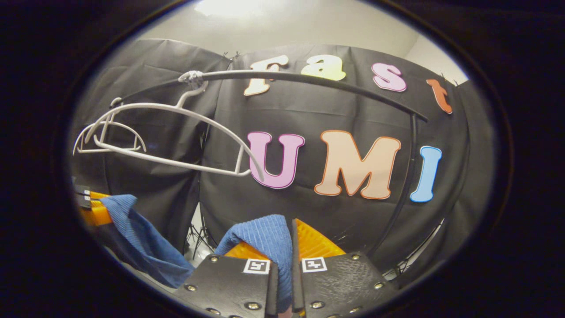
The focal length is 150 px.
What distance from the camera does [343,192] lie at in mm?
538

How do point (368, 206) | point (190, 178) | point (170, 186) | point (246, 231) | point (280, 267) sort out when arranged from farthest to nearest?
point (190, 178) > point (170, 186) > point (368, 206) > point (246, 231) > point (280, 267)

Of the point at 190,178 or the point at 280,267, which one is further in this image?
the point at 190,178

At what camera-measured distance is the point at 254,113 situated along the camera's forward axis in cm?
68.2

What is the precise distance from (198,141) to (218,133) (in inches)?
5.59

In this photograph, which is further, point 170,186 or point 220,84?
point 220,84

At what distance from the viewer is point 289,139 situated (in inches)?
23.84

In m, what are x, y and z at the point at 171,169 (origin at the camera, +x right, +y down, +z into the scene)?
(-0.587, 0.045, 0.563)

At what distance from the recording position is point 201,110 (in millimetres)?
715

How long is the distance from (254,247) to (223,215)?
767 mm

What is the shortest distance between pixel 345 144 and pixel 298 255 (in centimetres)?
52.8

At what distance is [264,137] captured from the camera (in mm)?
651

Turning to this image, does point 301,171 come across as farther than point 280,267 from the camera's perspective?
Yes

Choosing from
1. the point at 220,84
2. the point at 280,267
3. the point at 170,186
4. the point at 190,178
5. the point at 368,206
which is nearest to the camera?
the point at 280,267

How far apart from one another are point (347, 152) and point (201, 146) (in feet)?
2.699

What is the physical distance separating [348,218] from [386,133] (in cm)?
44.8

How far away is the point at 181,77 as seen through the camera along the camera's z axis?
157mm

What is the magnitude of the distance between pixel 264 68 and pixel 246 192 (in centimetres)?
83.2

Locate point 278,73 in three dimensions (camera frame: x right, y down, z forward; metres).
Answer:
(-0.007, -0.158, 0.180)

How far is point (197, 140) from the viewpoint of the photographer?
2.393 ft

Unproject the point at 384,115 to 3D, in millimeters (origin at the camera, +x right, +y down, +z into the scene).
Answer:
(446, -231, 470)

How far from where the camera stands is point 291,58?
0.631 metres

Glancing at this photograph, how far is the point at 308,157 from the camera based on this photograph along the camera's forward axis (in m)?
0.582
